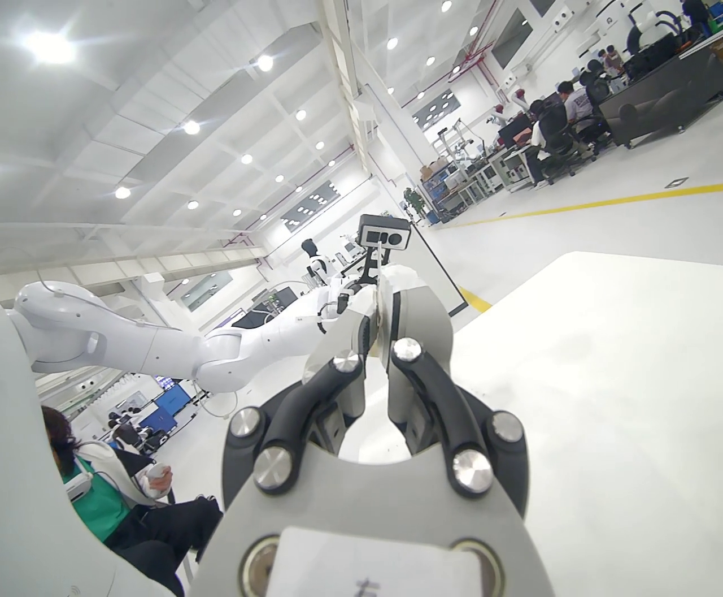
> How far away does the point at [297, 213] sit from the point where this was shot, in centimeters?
664.2 centimeters
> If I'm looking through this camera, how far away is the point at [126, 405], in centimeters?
414.4 centimeters
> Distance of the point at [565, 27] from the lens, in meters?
4.348 meters
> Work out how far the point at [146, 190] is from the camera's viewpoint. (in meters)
3.881 meters
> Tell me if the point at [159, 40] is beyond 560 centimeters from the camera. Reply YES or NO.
NO
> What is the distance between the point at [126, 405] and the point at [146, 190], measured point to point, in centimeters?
355.0 centimeters
